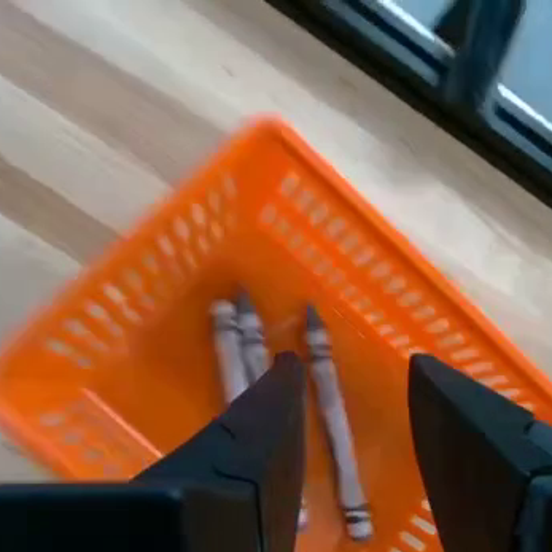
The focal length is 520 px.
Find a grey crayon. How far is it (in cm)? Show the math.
Position in the image: (323, 366)
Endpoints: (308, 307), (362, 539)
Apparent span = sqrt((362 - 308)**2 + (539 - 307)**2) = 238 px
Real span ~ 8.9 cm
Distance = focal length * real span / apparent span = 520 * 8.9 / 238 = 19.4 cm
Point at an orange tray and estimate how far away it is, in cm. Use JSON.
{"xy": [101, 388], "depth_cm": 18.0}
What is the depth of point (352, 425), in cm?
20.4
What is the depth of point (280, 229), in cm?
19.8
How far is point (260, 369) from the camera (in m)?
0.192
